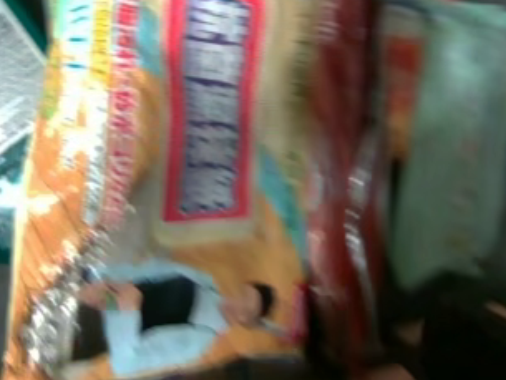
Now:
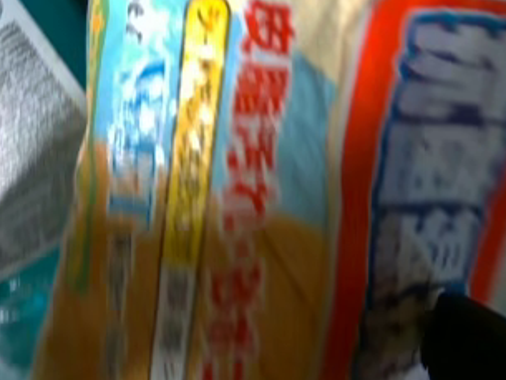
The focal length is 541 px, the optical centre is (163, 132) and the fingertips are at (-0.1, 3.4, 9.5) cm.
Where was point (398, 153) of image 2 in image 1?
[192, 54]
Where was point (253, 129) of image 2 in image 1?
[127, 32]
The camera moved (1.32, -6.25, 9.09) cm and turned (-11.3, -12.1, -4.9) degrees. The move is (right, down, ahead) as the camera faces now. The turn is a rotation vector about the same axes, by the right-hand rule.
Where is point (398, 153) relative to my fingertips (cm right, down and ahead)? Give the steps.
Same point in image 1: (192, 54)
Lens distortion: small
Without the rotation = (192, 54) rotated by (11.3, 12.1, 4.9) degrees = (327, -57)
Parallax in y = -57 - 153 = -210 px
Pixels from centre = -57 - 132 = -189 px
Depth = (focal length * move down - pixels from centre * move ahead) / parallax = (541 * (-6.25) - (-189) * 9.09) / (-210) = (-3381.25 - (-1718.01)) / (-210) = -1663.24 / (-210) = 7.9 cm
Right of the camera = (x - centre x) * depth / focal length = (398 - 163) * 7.9 / 541 = 3.4 cm
Down from the camera = (y - centre y) * depth / focal length = (153 - 132) * 7.9 / 541 = 0.3 cm
Offset = (right, down, depth) - fingertips = (3.4, 0.3, 7.9) - (-0.1, 3.4, 9.5) = (3.5, -3.1, -1.6) cm
Between the fingers? no
